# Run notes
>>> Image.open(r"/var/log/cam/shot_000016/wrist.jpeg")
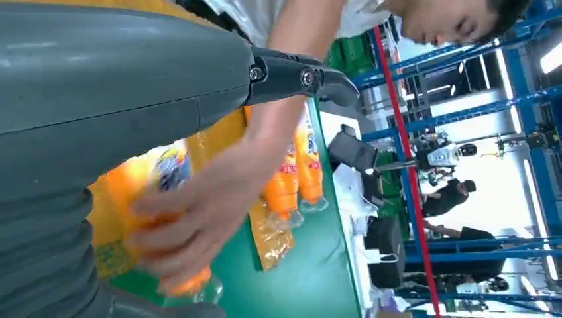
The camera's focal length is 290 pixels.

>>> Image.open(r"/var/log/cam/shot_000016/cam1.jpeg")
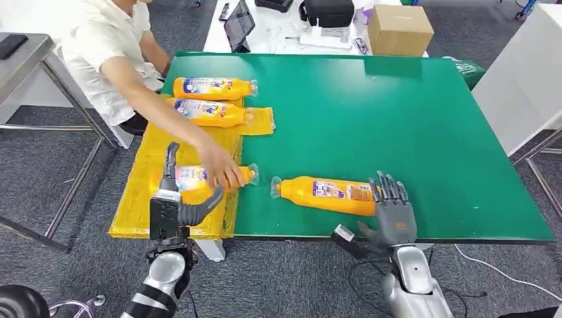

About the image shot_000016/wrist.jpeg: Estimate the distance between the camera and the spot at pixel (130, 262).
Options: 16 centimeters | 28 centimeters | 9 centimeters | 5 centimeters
28 centimeters
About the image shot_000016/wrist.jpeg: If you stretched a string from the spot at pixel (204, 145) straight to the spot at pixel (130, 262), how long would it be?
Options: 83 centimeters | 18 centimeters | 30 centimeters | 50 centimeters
18 centimeters
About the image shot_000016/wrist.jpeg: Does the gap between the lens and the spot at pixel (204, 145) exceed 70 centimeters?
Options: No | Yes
No
